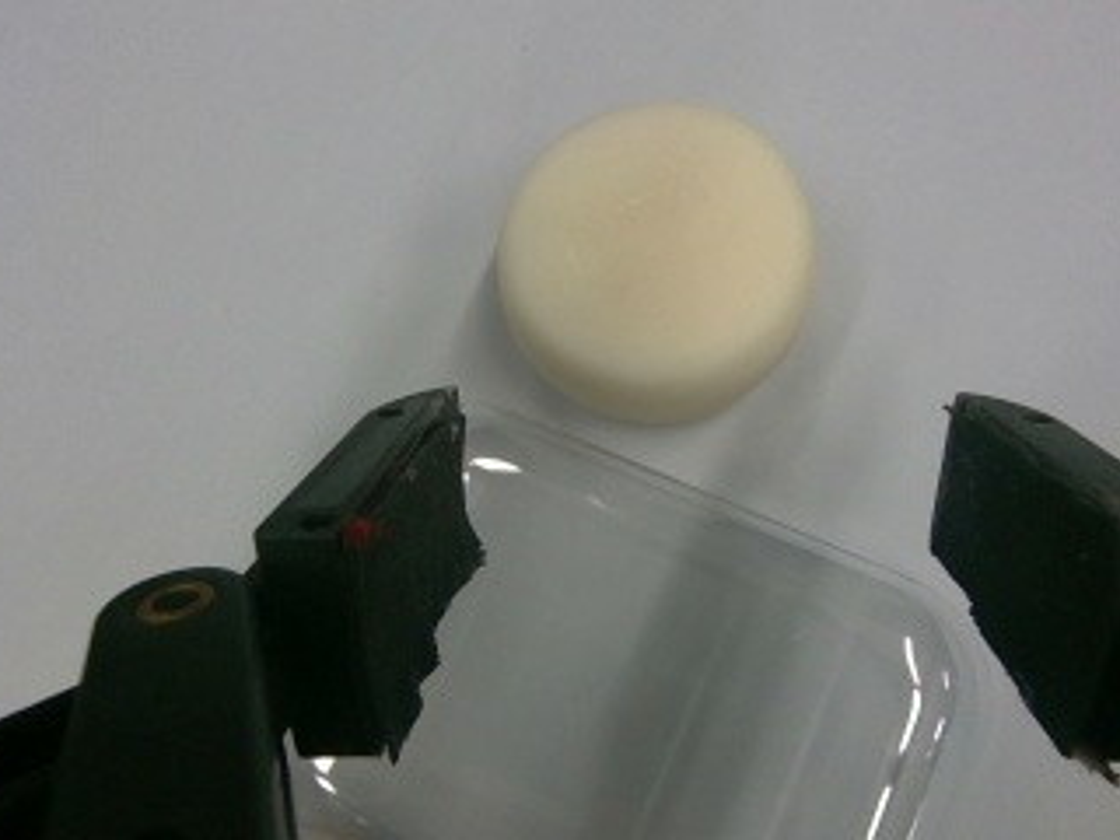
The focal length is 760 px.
What's the distance from my viewpoint to the cream foam puck, in cm? A rough figure will do. Leave out the unit.
=> 15
To pick up the cream foam puck, how wide is it across, in cm? A rough figure will do. Leave out the unit.
=> 6
